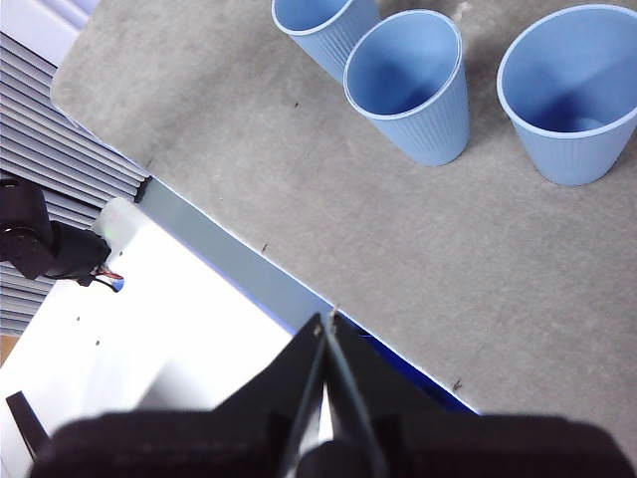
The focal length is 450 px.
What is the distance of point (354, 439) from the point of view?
0.284 ft

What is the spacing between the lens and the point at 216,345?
451 mm

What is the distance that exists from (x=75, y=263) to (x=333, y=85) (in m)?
0.35

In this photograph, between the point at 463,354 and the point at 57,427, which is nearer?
the point at 463,354

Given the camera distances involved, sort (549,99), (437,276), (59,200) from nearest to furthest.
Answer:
(549,99) → (437,276) → (59,200)

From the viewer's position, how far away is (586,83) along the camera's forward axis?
30.9 cm

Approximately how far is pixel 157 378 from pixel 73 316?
16.9cm

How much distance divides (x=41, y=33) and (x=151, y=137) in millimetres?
978

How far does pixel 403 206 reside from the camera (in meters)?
0.40

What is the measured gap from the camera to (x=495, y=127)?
37.7cm

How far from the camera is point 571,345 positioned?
309 mm

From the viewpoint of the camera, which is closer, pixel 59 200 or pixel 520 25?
pixel 520 25

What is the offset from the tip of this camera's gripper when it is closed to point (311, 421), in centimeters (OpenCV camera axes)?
(-0.3, 1.5, -3.3)

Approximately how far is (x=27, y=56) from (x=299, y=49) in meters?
1.15

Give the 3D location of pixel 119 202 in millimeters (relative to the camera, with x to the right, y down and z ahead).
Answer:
(-264, -45, 577)

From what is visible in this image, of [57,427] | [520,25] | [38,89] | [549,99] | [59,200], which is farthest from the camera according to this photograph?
[59,200]

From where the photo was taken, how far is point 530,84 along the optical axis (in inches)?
11.83

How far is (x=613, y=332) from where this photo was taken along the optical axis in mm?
300

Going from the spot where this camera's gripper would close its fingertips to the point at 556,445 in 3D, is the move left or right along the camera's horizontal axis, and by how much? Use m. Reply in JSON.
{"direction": "right", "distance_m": 0.028}

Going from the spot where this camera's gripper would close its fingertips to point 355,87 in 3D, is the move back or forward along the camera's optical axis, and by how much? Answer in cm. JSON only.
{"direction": "forward", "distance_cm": 19.4}

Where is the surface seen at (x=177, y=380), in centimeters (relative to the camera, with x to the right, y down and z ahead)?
(-15.2, 14.7, 46.1)

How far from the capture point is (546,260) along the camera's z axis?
331 millimetres

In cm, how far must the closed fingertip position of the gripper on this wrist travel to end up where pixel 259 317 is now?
31.5

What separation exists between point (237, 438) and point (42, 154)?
1643 mm

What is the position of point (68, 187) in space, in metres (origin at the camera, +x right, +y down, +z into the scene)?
(-0.871, -0.168, 1.522)

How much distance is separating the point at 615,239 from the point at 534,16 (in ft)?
0.68
